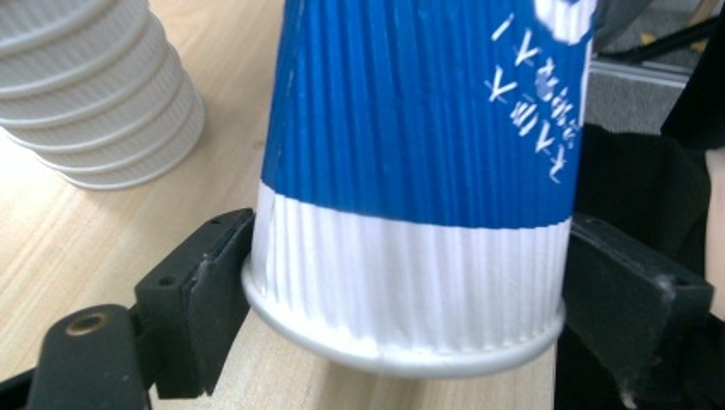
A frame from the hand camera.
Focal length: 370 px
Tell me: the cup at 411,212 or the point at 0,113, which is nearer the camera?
the cup at 411,212
